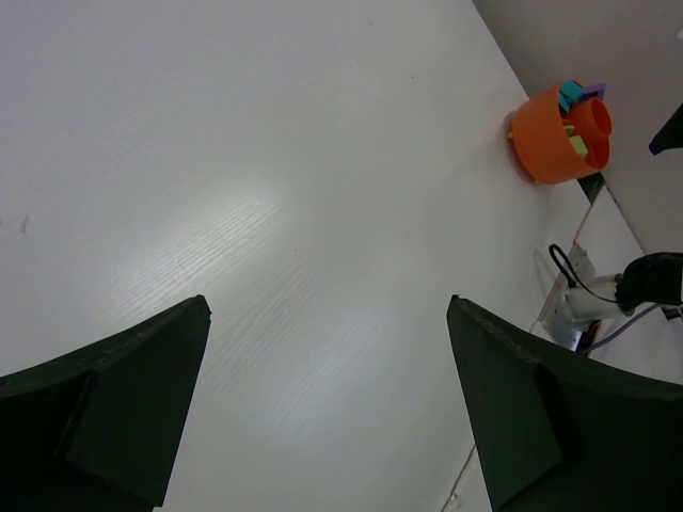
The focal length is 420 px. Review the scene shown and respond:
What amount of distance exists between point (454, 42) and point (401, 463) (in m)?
0.61

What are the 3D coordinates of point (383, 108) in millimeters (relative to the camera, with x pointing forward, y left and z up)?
(532, -49, 189)

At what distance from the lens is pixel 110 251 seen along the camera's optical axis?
0.33m

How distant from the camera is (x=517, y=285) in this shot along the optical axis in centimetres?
60.9

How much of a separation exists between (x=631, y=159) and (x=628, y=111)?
0.311 feet

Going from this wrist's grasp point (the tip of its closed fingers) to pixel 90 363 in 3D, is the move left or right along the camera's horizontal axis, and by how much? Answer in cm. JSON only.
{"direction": "left", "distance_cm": 4.7}

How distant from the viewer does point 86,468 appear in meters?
0.08

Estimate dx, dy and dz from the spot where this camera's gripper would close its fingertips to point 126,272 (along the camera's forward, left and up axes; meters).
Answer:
(0.179, 0.166, 0.006)

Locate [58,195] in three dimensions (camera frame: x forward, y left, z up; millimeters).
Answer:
(313, 218, 46)

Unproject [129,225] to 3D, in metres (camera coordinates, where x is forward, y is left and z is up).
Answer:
(0.337, 0.175, 0.025)

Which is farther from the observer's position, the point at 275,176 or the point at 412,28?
the point at 412,28

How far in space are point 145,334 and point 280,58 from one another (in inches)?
16.75

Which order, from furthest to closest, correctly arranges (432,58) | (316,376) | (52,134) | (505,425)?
(432,58) > (316,376) > (52,134) > (505,425)

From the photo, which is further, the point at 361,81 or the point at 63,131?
the point at 361,81

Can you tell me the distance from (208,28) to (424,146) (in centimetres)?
29.4

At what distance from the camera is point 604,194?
0.82 metres

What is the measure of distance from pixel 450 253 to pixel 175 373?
46.3 cm

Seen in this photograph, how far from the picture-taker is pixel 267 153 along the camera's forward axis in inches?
16.69

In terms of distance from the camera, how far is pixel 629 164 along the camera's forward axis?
2.594ft

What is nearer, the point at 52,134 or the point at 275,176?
the point at 52,134

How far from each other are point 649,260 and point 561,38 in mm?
426

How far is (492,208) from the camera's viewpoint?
0.62 m

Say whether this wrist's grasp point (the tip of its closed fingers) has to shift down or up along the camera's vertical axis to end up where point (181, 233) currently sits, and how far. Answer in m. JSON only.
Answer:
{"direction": "up", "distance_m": 0.039}

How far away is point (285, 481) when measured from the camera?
0.36 m

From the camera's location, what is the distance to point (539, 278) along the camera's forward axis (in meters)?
0.64

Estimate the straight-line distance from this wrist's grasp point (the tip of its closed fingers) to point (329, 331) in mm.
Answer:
275

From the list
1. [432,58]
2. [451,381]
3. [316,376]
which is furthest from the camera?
[432,58]
